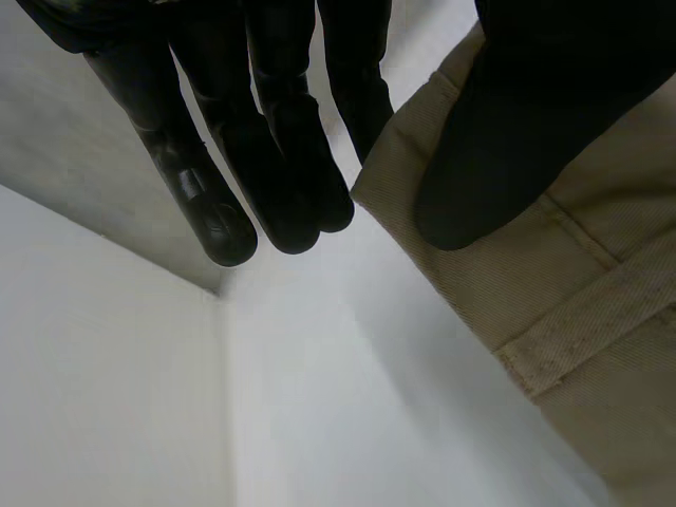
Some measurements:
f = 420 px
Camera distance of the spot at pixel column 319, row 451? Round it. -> Approximately 0.28 meters.
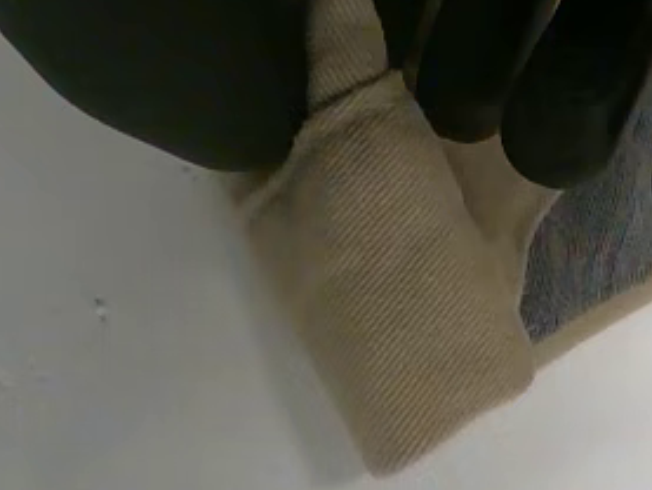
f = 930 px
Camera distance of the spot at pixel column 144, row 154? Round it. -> Approximately 0.13 meters.
